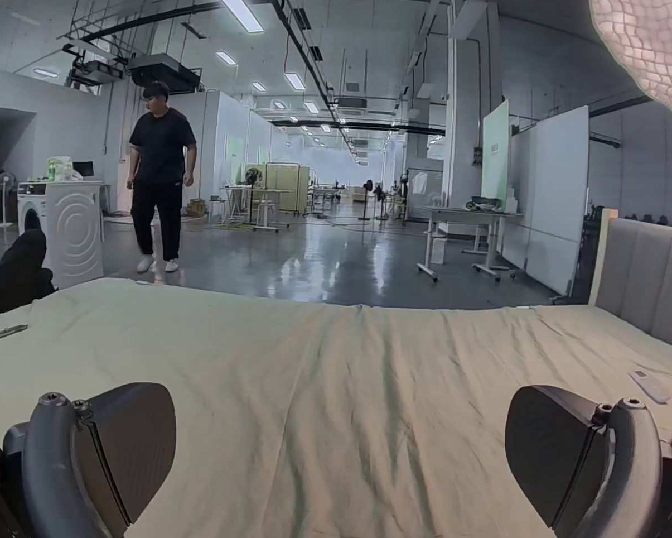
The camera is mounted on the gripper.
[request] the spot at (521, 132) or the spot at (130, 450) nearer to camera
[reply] spot at (130, 450)
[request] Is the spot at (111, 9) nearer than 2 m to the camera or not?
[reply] No.
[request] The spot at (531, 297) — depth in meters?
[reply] 2.59
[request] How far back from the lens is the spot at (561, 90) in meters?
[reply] 5.51
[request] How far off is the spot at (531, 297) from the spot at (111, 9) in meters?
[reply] 8.41
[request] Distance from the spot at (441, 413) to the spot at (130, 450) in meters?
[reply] 0.54
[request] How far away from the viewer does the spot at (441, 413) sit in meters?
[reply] 0.51
